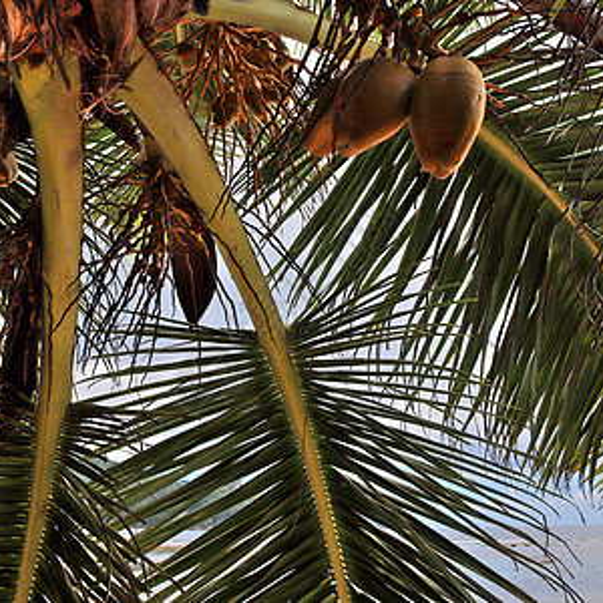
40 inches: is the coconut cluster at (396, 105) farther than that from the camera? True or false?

true

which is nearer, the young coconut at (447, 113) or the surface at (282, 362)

the young coconut at (447, 113)

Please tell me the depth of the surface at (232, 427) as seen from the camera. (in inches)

roughly 142.5 inches

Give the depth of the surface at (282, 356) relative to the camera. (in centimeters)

roughly 354.9 centimeters

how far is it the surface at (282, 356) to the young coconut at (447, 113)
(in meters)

roughly 1.281 meters

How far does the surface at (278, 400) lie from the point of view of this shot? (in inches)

roughly 143.0 inches

